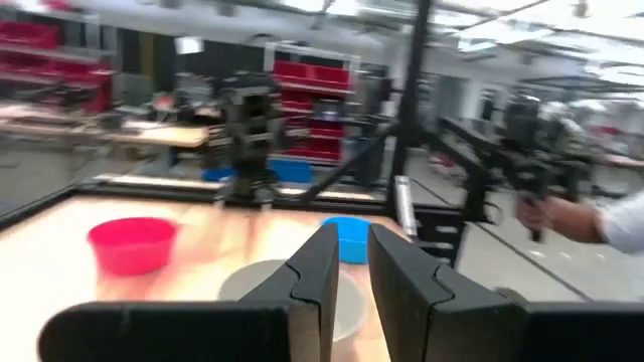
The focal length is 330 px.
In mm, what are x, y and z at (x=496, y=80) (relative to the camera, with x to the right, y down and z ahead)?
(2588, -1553, 4873)

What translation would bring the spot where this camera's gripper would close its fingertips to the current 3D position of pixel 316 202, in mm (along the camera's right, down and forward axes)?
(-31, 28, 720)

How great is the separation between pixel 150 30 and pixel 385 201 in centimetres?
456.5

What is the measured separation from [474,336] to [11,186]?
11.749 feet

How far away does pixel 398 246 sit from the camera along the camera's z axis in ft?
0.280

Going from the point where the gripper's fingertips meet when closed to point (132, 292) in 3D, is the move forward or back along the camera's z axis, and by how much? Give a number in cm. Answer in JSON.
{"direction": "forward", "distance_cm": 30.9}

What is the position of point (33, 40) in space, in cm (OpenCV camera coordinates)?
(-318.9, -157.0, 353.8)

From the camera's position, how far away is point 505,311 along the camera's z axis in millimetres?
38

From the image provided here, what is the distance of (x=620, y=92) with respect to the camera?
4680 millimetres

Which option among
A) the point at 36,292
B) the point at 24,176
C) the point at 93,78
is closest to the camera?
the point at 36,292

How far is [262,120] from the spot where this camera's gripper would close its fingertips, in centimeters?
50.8

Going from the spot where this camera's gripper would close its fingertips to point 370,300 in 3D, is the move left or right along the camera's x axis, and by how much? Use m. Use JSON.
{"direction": "right", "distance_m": 0.057}

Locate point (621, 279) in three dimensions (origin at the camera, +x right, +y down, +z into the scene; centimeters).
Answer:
(251.8, 80.8, 273.8)

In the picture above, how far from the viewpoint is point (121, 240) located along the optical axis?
504 millimetres

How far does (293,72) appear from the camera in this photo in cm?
445.3

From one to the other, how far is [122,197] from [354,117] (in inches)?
152.91

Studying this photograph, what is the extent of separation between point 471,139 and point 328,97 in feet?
12.252

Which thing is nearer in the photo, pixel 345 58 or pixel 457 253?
pixel 457 253

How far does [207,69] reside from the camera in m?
4.366

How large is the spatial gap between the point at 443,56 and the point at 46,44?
5.035 meters

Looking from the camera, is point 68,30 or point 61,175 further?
point 68,30

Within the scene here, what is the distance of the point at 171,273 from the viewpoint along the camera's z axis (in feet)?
1.555

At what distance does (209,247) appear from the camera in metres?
0.565

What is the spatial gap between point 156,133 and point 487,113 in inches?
183.42

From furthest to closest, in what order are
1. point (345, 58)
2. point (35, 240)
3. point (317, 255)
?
point (345, 58), point (35, 240), point (317, 255)

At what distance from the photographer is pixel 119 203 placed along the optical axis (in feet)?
2.320

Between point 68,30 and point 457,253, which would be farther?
point 68,30
